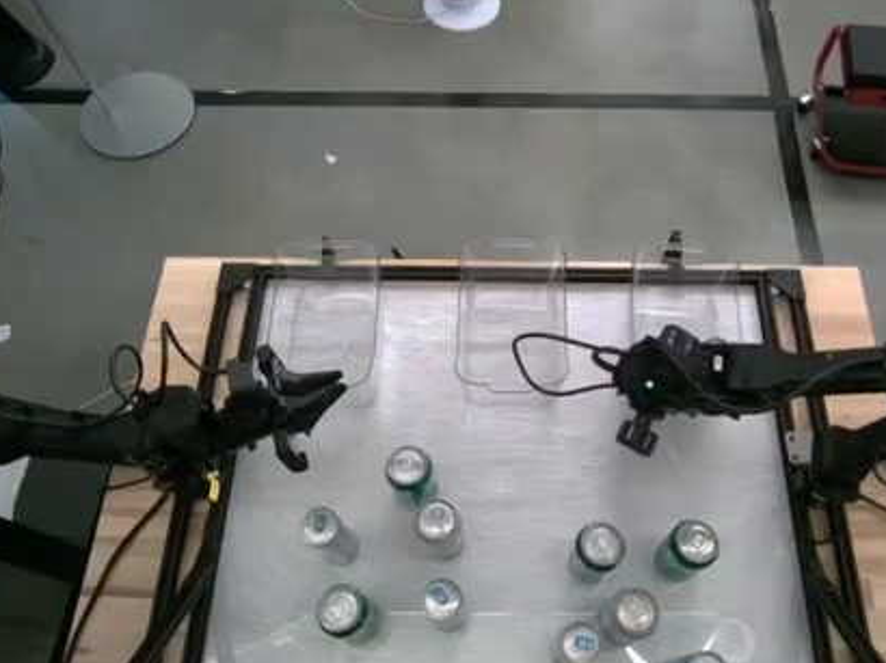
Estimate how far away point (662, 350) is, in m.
0.802
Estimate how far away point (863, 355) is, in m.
0.720
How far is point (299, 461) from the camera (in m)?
0.815
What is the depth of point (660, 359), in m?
0.804
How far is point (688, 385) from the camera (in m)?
0.819
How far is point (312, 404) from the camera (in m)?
0.853
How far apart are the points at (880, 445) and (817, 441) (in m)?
0.104
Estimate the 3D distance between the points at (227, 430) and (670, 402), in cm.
55.8
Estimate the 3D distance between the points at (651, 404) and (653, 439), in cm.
4.7
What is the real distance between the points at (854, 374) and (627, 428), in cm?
29.7
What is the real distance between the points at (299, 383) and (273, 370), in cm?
5.8
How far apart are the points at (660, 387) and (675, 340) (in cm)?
14.3
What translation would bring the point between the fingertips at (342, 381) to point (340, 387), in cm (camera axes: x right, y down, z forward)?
0.0, 0.8, -1.2
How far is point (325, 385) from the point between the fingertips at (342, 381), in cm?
2.6
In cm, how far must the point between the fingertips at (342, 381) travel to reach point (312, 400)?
4.7
